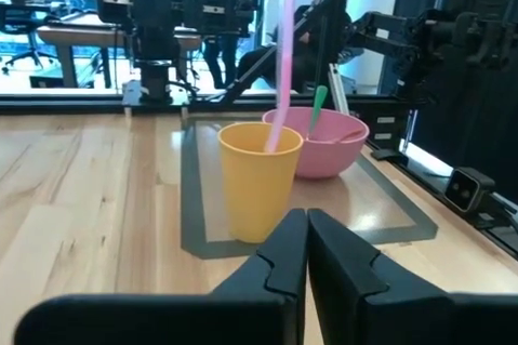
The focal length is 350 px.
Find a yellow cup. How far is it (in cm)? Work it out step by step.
Location: (257, 171)
Edges: (223, 182), (292, 182)
Apparent size = 292 - 223 = 69 px
Real size ≈ 6.8 cm
Depth = focal length · real size / apparent size = 350 · 6.8 / 69 = 34.5 cm
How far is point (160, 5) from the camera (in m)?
0.531
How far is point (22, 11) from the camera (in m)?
3.506
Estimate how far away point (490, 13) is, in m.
0.728
